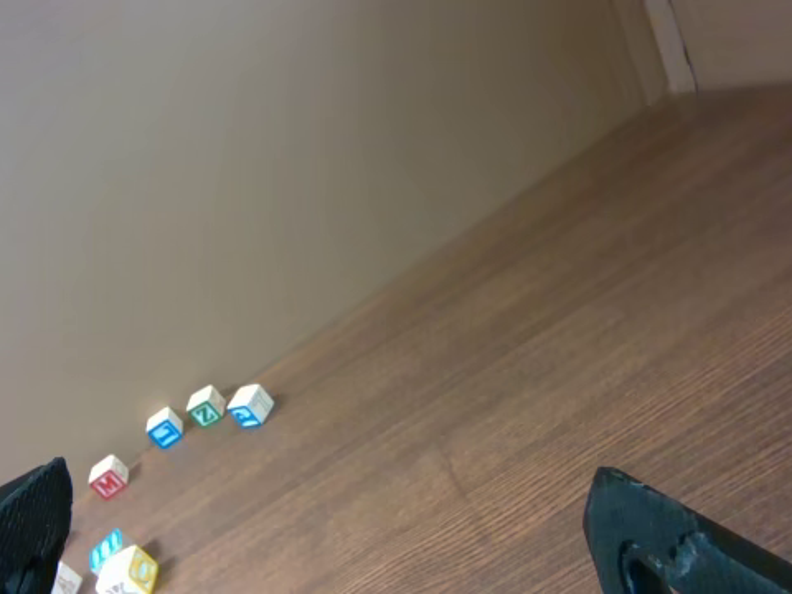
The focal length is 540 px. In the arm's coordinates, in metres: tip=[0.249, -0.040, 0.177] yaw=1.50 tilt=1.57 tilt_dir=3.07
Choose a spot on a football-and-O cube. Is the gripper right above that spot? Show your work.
Football-and-O cube: pixel (129, 570)
Going straight down, the gripper lands: below the picture
Gap right in the picture ≈ -0.287 m
Gap up in the picture ≈ 0.213 m
Picture right, in the arm's axes = (cos(yaw), sin(yaw)) = (cos(1.50), sin(1.50)) = (0.071, 0.997)
Picture up, in the arm's axes = (-sin(yaw), cos(yaw)) = (-0.997, 0.071)
Move = gap right × picture right + gap up × picture up = -0.287 × (0.071, 0.997) + 0.213 × (-0.997, 0.071) = (-0.233, -0.271) m
Goal = tip + move = (0.249, -0.040) + (-0.233, -0.271) = (0.016, -0.311) m
Length of the move = √((-0.233)² + (-0.271)²) = 0.357 m
Lined up (within 0.02 m)? 0.357 ≥ 0.02, so no
